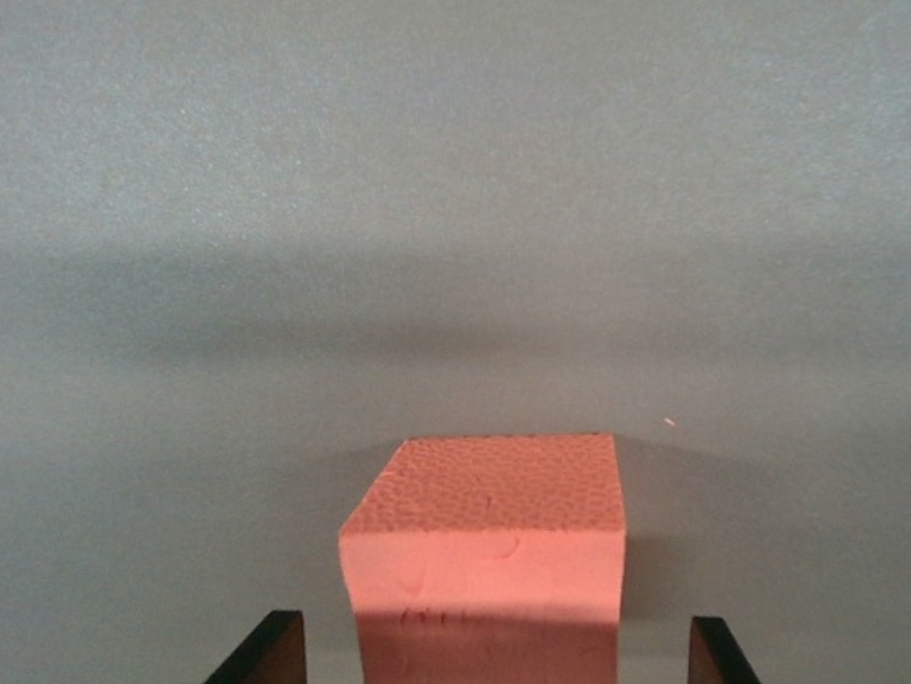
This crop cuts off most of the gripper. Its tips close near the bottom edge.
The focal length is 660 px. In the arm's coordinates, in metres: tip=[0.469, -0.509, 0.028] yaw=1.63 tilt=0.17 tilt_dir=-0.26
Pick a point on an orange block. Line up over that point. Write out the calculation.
Orange block: pixel (485, 603)
Where the gripper would land: (498, 653)
Gap right in the picture ≈ 0.002 m
Gap up in the picture ≈ 0.029 m
Picture right, in the arm's axes = (cos(yaw), sin(yaw)) = (cos(1.63), sin(1.63)) = (-0.059, 0.998)
Picture up, in the arm's axes = (-sin(yaw), cos(yaw)) = (-0.998, -0.059)
Move = gap right × picture right + gap up × picture up = 0.002 × (-0.059, 0.998) + 0.029 × (-0.998, -0.059) = (-0.029, 0.000) m
New position = tip + move = (0.469, -0.509) + (-0.029, 0.000) = (0.440, -0.509) m
Distance to move = √((-0.029)² + 0.000²) = 0.029 m
Already lined up (within 0.02 m)? 0.029 ≥ 0.02, so no
